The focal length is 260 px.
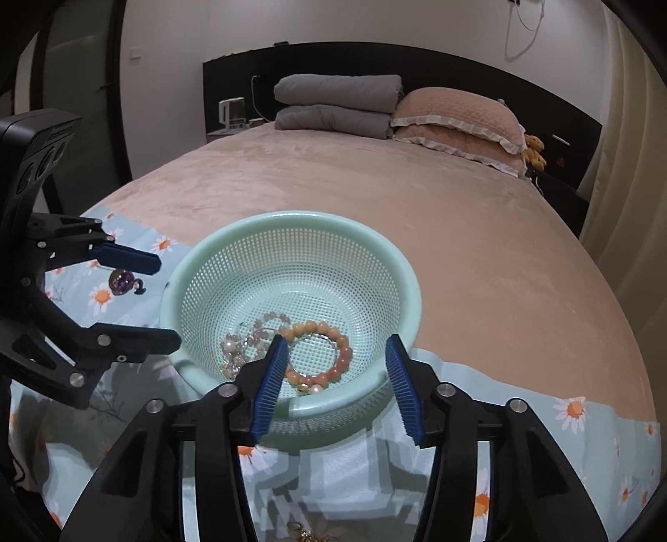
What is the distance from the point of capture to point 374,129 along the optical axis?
3.449 feet

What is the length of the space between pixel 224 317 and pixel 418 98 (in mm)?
1298

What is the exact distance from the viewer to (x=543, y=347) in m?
0.228

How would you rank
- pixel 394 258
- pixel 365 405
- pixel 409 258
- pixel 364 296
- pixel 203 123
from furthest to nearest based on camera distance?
pixel 203 123
pixel 409 258
pixel 364 296
pixel 394 258
pixel 365 405

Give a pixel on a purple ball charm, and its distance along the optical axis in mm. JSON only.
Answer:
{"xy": [121, 279], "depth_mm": 266}

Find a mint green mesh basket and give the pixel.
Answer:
[400,275]

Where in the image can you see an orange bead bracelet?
(321, 355)

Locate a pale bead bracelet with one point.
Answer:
(267,325)

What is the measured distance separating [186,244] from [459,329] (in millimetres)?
384

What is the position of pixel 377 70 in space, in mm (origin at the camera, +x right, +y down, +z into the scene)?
(269, -1246, 1159)

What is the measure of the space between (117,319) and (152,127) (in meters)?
1.938

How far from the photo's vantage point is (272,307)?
0.266 m

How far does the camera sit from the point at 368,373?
0.141 metres

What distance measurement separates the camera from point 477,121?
86.2 cm

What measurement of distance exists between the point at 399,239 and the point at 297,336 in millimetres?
226

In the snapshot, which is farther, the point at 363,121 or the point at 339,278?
the point at 363,121

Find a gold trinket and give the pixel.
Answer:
(307, 534)

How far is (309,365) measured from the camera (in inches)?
8.67

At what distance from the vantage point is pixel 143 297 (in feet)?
0.843

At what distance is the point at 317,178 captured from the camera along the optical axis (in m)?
0.559

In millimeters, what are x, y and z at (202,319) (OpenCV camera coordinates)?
(-123, 40, 218)

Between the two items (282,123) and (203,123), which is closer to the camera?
(282,123)
